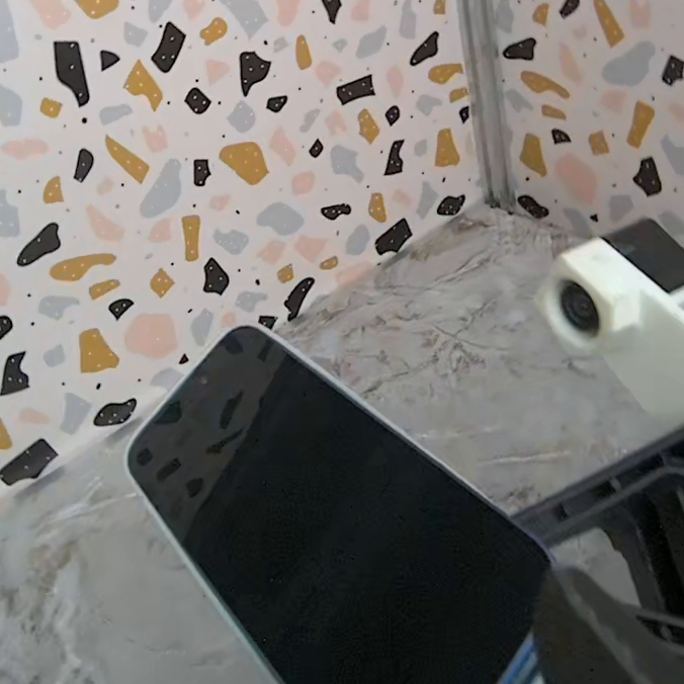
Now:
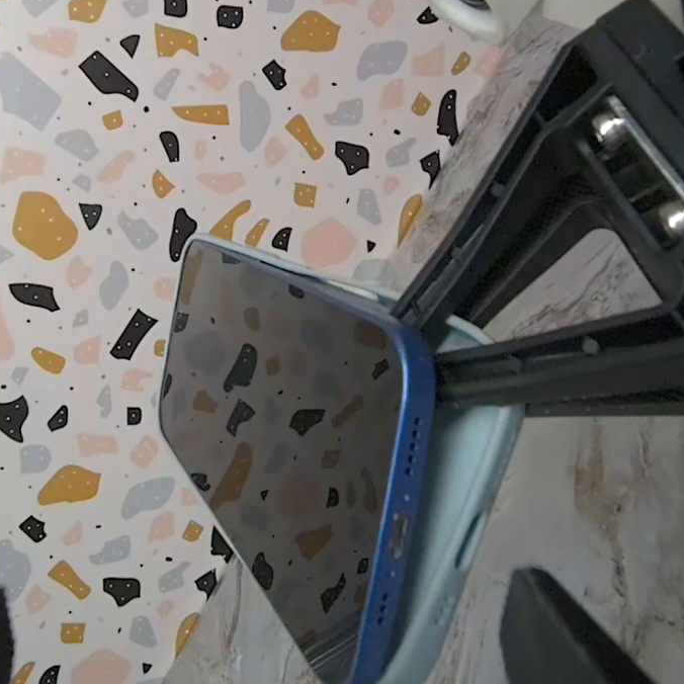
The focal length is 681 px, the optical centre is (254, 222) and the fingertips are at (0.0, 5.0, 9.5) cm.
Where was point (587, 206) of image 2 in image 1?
[620, 516]
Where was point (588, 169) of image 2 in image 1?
[674, 507]
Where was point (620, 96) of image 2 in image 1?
out of view
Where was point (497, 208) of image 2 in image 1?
[610, 498]
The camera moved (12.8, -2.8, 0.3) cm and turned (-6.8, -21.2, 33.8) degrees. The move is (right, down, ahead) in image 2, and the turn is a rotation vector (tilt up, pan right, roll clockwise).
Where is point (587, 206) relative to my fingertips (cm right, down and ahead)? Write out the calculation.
In image 1: (620, 516)
Lens distortion: small
Corrected for the turn = (620, 516) rotated by (6.8, 21.2, -33.8) degrees = (1153, 94)
Disparity in x = 1153 - 587 = 566 px
Pixels from centre = 1153 - 254 = 899 px
Depth = (focal length × move right - pixels from centre × move ahead) / disparity = (681 × 12.8 - 899 × 0.3) / 566 = (8716.8 - 269.7) / 566 = 8447.1 / 566 = 14.9 cm
Right of the camera = (x - centre x) × depth / focal length = (587 - 254) × 14.9 / 681 = 7.3 cm
Down from the camera = (y - centre y) × depth / focal length = (206 - 222) × 14.9 / 681 = -0.4 cm
From the fingertips = (right, down, depth) - fingertips = (7.3, -0.4, 14.9) - (0.0, 5.0, 9.5) = (7.3, -5.4, 5.4) cm
Would the fingertips close on that exact spot? no
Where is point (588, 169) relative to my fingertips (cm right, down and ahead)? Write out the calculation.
In image 1: (674, 507)
Lens distortion: small
Corrected for the turn = (674, 507) rotated by (6.8, 21.2, -33.8) degrees = (1243, 38)
Disparity in x = 1243 - 588 = 655 px
Pixels from centre = 1243 - 254 = 989 px
Depth = (focal length × move right - pixels from centre × move ahead) / disparity = (681 × 12.8 - 989 × 0.3) / 655 = (8716.8 - 296.7) / 655 = 8420.1 / 655 = 12.9 cm
Right of the camera = (x - centre x) × depth / focal length = (588 - 254) × 12.9 / 681 = 6.3 cm
Down from the camera = (y - centre y) × depth / focal length = (169 - 222) × 12.9 / 681 = -1.0 cm
From the fingertips = (right, down, depth) - fingertips = (6.3, -1.0, 12.9) - (0.0, 5.0, 9.5) = (6.3, -6.0, 3.4) cm
Would the fingertips close on that exact spot? no
